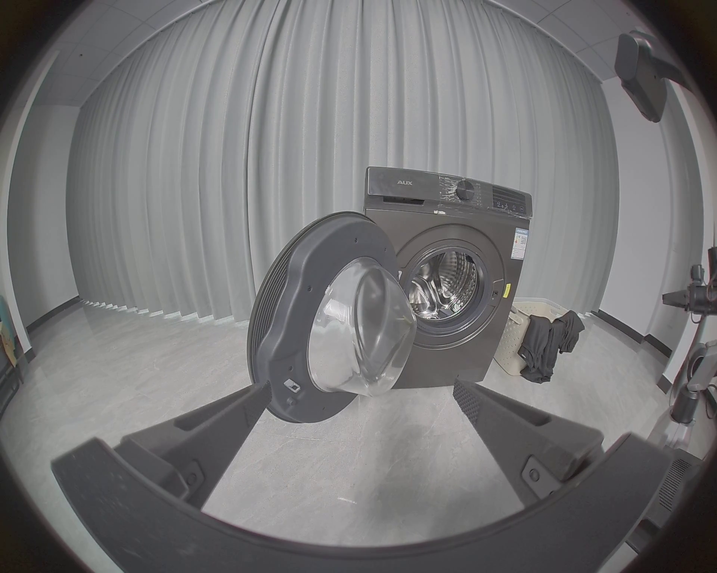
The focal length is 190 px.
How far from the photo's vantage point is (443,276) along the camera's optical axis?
2.825ft

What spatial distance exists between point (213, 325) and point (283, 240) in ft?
2.685

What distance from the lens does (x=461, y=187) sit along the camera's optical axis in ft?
1.614

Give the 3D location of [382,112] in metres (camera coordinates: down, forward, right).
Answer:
(-0.954, 0.832, 0.136)

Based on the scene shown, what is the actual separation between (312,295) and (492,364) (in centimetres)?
109.5

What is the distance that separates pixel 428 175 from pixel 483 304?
0.488 m

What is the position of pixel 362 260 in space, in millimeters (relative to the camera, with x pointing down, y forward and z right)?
(-48, 360, 9)

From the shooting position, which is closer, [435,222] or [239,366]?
[435,222]

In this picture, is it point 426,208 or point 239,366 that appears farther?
point 239,366

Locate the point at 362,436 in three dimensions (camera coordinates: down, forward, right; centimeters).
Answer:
(52.2, 57.1, 1.8)

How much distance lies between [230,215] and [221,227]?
10.0 centimetres

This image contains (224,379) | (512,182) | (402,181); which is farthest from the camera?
(512,182)

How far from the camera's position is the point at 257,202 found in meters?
0.967

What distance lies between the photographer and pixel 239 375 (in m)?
0.794

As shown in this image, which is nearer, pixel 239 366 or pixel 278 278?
pixel 278 278

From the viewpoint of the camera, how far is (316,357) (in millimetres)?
293

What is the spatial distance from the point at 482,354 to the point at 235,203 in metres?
1.485

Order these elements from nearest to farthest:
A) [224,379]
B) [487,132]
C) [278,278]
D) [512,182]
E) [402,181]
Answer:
[278,278] < [402,181] < [224,379] < [487,132] < [512,182]

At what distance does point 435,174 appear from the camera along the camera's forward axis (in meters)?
0.498

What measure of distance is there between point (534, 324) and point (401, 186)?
80.3 cm

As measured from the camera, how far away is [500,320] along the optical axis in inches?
25.60

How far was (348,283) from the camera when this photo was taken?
0.314 metres

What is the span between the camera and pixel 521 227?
53.1 centimetres
